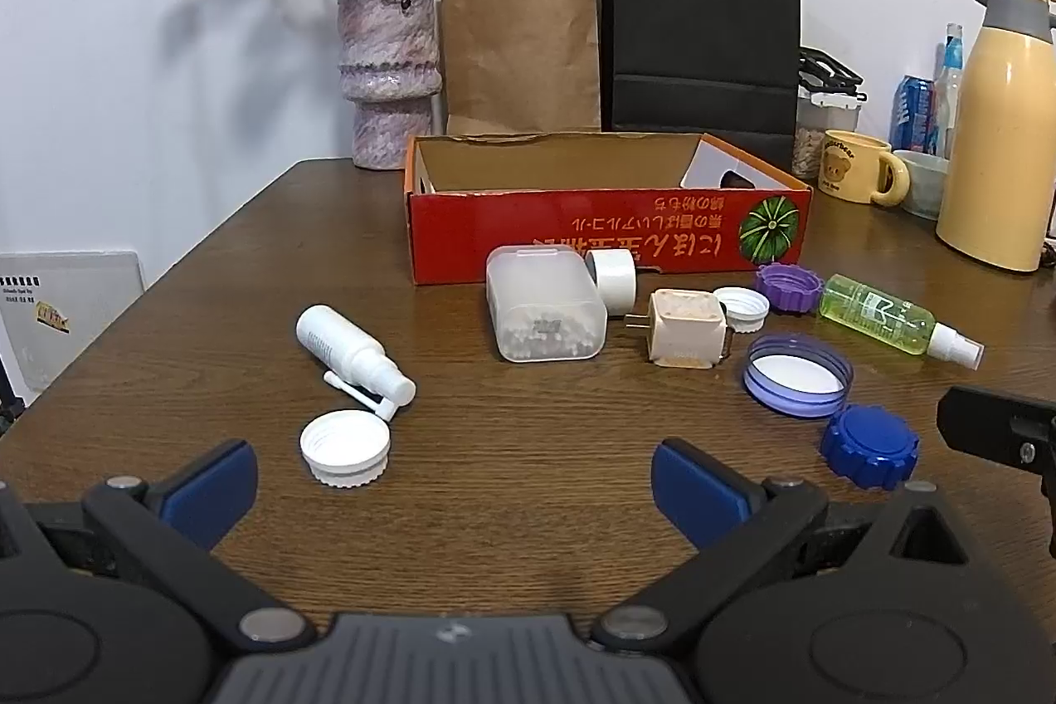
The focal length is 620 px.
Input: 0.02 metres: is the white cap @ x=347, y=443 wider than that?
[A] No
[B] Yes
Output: [B] Yes
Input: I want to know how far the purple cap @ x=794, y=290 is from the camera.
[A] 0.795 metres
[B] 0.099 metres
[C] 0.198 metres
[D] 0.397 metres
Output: [D] 0.397 metres
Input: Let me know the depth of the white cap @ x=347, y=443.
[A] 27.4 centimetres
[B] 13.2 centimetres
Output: [A] 27.4 centimetres
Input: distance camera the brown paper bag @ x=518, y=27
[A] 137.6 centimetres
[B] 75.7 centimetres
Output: [B] 75.7 centimetres
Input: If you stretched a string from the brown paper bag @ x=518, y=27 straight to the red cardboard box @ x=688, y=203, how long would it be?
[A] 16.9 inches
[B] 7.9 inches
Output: [A] 16.9 inches
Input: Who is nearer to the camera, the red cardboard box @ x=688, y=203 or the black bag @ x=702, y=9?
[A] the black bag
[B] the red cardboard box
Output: [B] the red cardboard box
